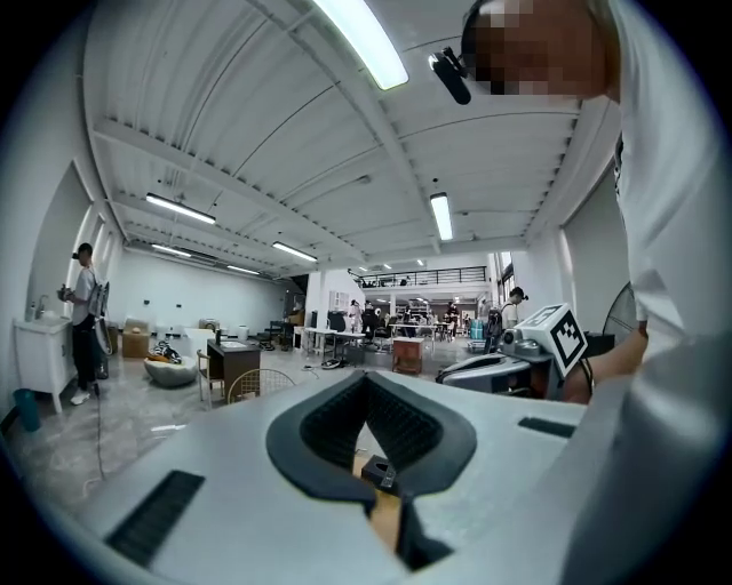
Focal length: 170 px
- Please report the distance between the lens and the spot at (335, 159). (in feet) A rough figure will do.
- About 5 ft
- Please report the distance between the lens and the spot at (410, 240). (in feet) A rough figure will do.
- About 12 ft
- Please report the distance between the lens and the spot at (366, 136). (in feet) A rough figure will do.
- About 4 ft
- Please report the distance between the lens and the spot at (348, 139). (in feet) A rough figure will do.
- About 5 ft
